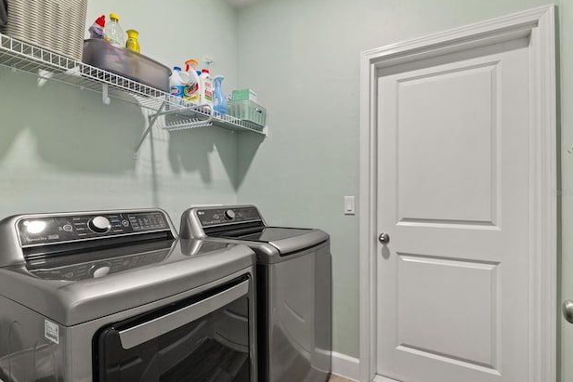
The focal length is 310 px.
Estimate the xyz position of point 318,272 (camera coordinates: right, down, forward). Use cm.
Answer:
(18, 46, 171)

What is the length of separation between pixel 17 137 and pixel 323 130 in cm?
154

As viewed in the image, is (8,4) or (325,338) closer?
(8,4)

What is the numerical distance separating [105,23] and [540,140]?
6.79 ft

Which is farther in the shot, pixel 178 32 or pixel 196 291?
pixel 178 32

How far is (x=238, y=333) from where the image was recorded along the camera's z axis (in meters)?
1.12

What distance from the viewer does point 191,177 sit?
197cm

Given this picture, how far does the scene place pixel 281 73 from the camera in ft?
7.11

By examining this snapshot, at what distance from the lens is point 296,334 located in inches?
58.1

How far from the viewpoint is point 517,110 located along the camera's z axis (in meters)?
1.57

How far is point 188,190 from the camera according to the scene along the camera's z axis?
76.2 inches

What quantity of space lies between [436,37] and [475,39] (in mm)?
185

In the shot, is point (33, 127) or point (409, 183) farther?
point (409, 183)

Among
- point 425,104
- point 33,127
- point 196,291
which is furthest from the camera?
point 425,104

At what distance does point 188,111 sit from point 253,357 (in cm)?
127

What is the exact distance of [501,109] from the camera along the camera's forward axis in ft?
5.27

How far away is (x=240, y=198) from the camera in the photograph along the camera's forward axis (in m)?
2.32

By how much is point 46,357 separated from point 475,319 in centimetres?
187

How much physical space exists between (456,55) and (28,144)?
2128mm

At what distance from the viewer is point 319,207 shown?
2016 millimetres

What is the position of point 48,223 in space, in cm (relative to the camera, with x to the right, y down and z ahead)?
(-84, 12, 109)

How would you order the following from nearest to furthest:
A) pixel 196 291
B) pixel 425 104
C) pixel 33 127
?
1. pixel 196 291
2. pixel 33 127
3. pixel 425 104

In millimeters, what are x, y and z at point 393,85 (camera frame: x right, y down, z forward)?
(660, -653, 1890)
